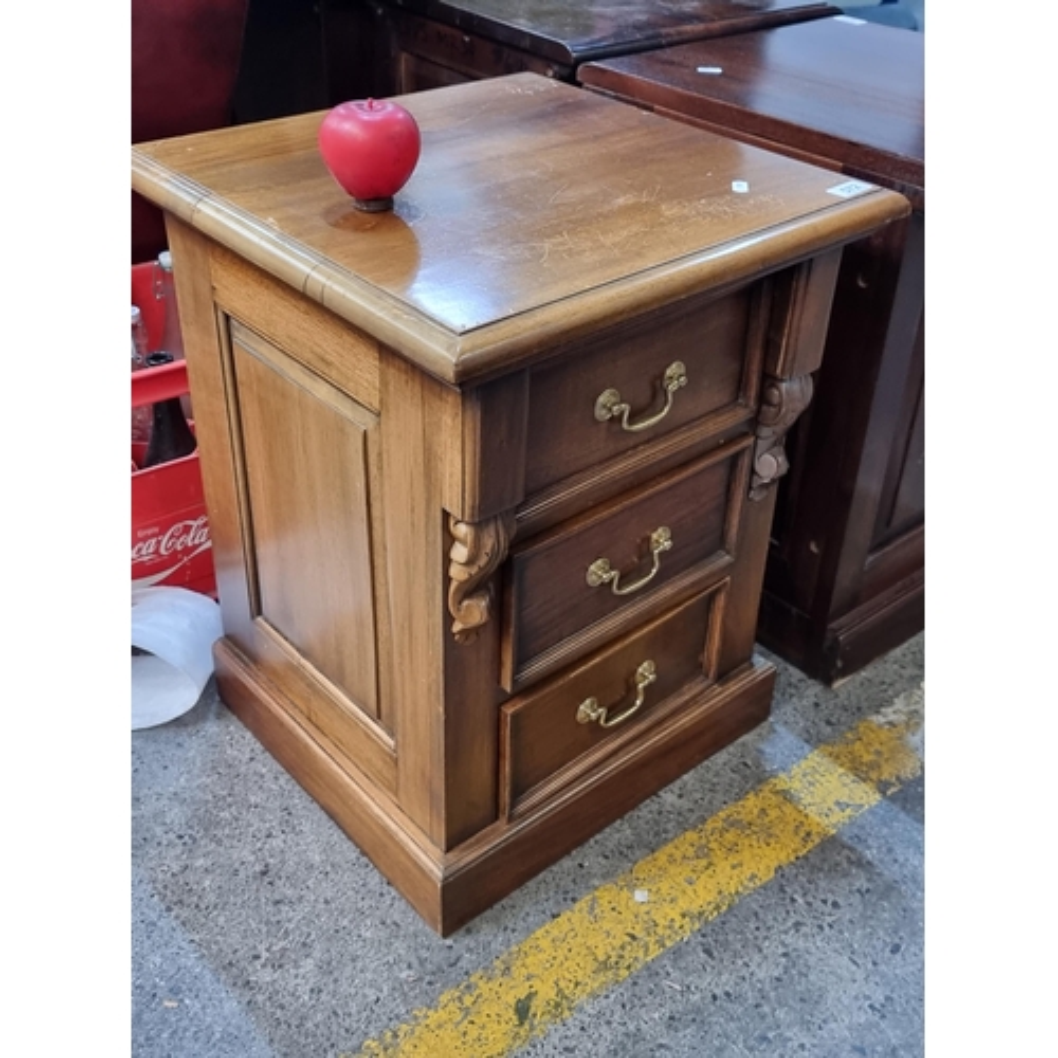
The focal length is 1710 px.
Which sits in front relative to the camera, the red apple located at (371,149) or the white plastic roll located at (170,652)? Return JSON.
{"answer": "red apple"}

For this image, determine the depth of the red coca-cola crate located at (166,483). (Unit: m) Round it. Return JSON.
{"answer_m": 1.7}

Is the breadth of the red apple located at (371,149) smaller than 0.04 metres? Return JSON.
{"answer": false}

